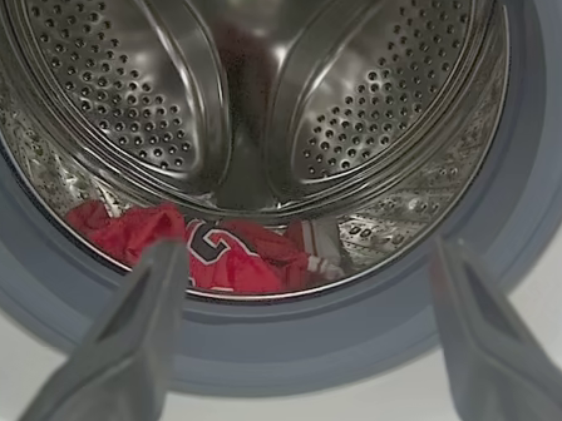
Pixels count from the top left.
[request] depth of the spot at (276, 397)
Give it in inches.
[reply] about 15.3 inches
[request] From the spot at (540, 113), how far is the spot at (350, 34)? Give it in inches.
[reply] about 16.2 inches
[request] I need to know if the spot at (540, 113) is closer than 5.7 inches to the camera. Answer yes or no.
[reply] no
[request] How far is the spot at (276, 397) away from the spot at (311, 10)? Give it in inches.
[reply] about 17.1 inches
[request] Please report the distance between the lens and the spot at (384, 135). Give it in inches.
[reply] about 29.4 inches
